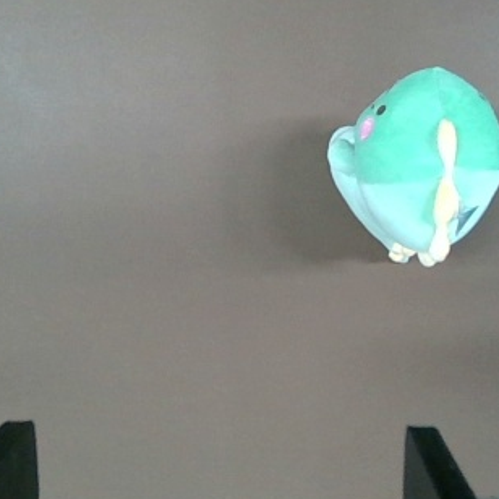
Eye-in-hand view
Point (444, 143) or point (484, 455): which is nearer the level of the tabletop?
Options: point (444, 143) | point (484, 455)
point (484, 455)
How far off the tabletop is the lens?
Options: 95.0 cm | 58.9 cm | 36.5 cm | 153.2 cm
58.9 cm
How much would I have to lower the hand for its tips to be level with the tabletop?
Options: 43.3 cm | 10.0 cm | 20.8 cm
43.3 cm
